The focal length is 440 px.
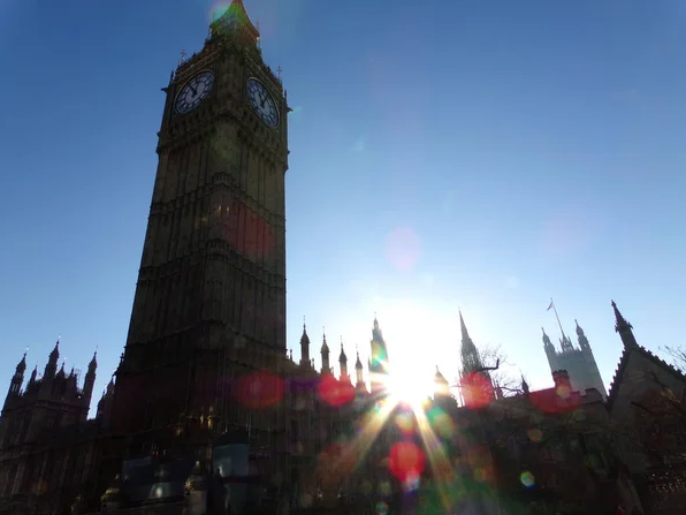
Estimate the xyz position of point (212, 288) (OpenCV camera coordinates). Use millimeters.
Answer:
(-9837, 2339, 32684)

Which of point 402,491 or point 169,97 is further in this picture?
point 169,97

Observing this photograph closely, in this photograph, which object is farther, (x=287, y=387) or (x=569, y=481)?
(x=287, y=387)

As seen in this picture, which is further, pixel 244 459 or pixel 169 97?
pixel 169 97

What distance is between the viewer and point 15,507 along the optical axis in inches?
1860

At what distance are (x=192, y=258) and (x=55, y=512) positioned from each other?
3187 cm

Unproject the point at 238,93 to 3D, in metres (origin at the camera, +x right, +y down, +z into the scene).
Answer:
(-10.47, -16.39, 43.65)

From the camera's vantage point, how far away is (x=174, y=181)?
41.6m

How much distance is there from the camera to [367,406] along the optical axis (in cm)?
5623

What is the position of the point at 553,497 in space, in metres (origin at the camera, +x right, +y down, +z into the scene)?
(9.43, 10.77, 19.59)

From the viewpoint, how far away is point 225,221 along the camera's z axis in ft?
117

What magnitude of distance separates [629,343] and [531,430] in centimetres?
1830

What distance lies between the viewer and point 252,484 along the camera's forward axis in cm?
1843

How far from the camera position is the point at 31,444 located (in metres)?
52.2

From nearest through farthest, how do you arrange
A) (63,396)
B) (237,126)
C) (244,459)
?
(244,459) < (237,126) < (63,396)

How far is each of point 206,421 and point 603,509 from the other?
22017 mm

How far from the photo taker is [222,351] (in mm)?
30573

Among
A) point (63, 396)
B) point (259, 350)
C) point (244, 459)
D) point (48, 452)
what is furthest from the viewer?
point (63, 396)

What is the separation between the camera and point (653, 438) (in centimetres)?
3190

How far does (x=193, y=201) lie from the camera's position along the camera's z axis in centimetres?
3862

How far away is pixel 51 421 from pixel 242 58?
167 ft

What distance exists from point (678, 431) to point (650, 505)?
47.0ft

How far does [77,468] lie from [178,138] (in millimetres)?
36819
